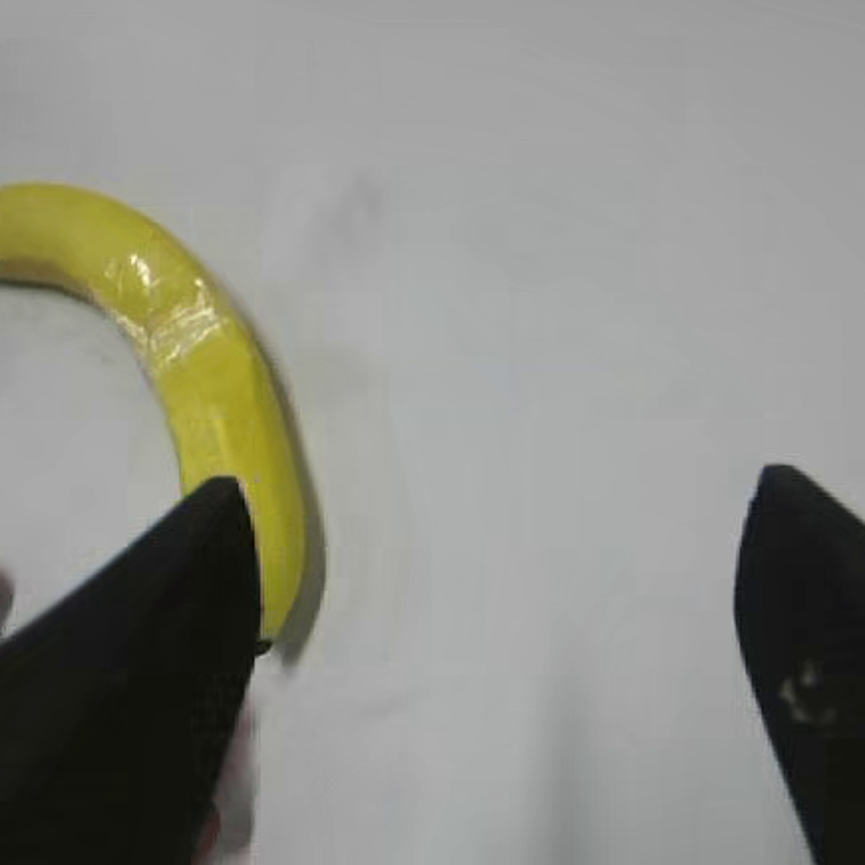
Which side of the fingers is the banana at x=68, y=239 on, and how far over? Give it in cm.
Left by 12.6 cm
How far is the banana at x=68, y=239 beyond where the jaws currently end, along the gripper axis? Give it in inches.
7.2 in
